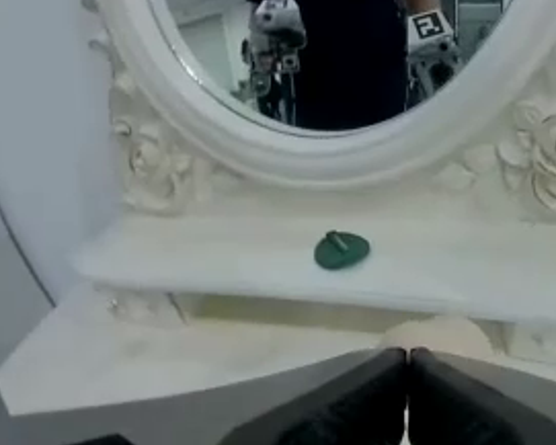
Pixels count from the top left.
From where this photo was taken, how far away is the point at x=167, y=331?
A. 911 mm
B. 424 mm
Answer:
B.
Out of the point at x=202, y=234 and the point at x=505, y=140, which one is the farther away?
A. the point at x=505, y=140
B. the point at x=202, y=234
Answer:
B.
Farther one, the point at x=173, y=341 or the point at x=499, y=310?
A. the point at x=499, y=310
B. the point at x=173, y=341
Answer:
B.
